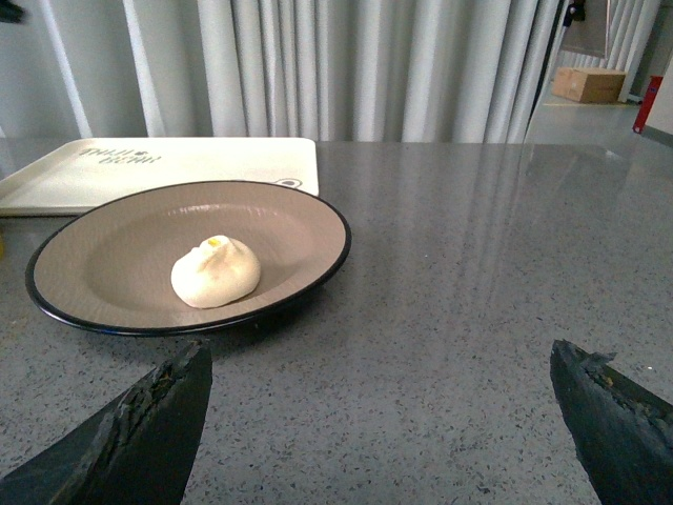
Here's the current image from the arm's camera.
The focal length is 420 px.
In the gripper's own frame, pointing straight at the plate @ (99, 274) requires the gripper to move down.
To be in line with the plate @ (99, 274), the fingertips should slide 17.5cm to the left.
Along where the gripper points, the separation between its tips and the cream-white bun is 14.4cm.
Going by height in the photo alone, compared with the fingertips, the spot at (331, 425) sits lower.
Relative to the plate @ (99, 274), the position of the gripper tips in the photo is lower.
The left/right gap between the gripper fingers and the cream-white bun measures 8.2cm to the left.
